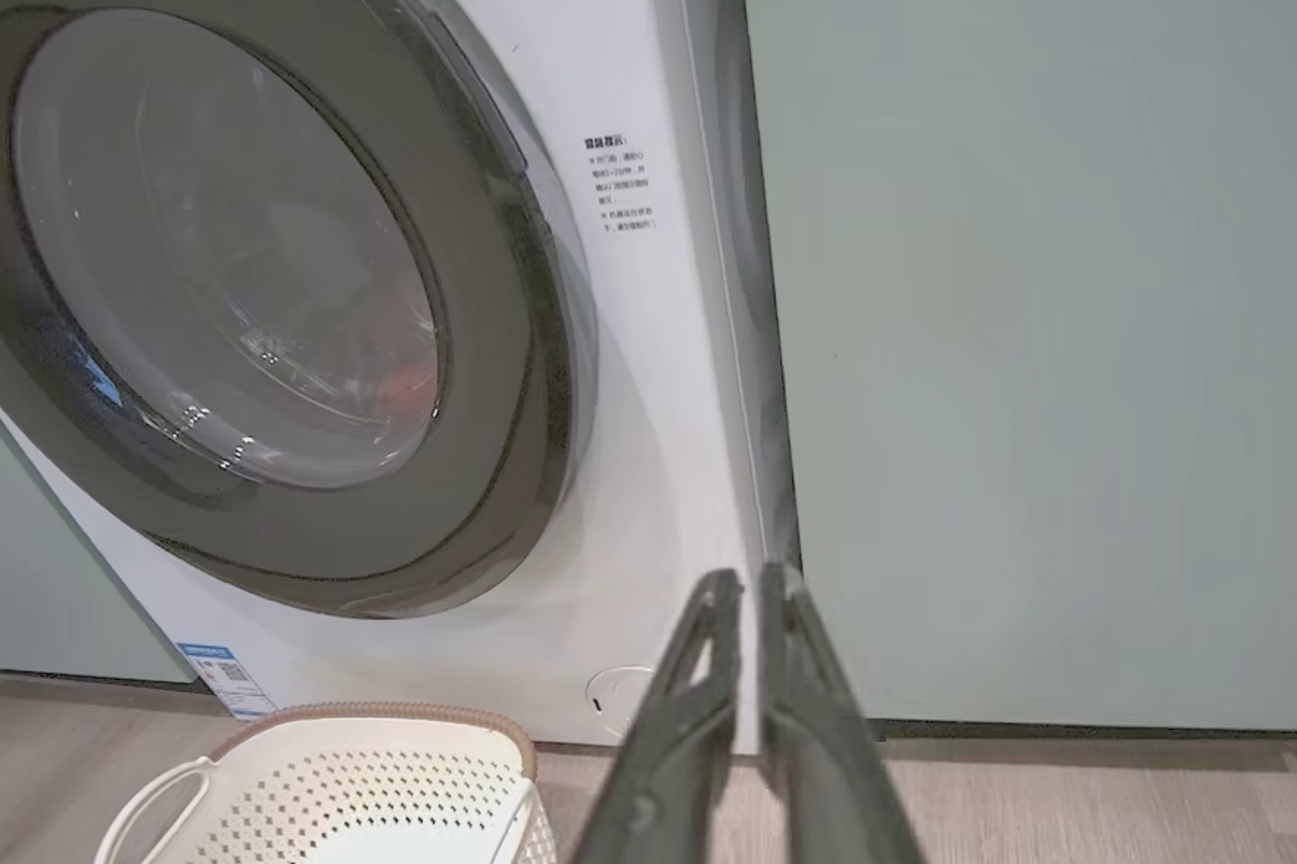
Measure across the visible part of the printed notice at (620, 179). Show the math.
Physical size ≈ 4.8 cm
Edges: (613, 134), (630, 231)
Size in the image = √((630 - 613)² + (231 - 134)²) = 98 px
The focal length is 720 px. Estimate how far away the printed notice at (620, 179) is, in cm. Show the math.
Depth = focal length · physical size / size in the image = 720 · 4.8 / 98 = 35.3 cm
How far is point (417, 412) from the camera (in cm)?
49.3
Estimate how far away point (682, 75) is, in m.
0.343
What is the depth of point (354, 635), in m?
0.634
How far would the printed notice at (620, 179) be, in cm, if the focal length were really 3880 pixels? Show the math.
Depth = focal length · physical size / size in the image = 3880 · 4.8 / 98 = 190.0 cm
